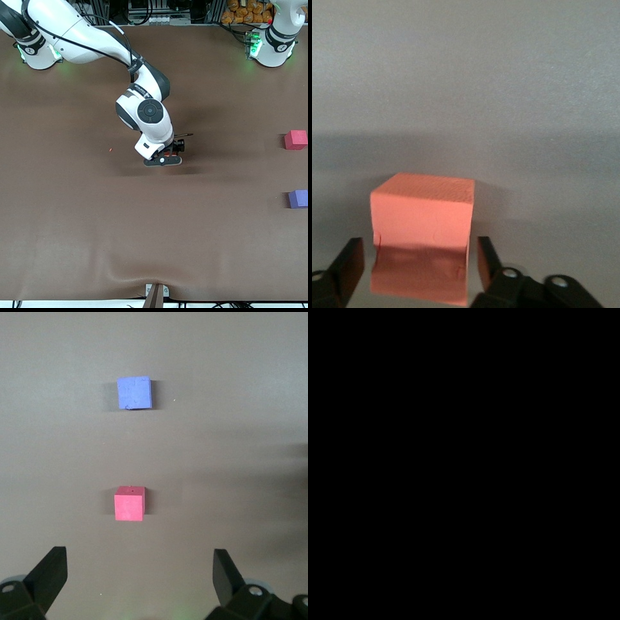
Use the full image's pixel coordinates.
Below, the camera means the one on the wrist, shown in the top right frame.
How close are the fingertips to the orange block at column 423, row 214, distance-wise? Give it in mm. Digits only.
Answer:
35
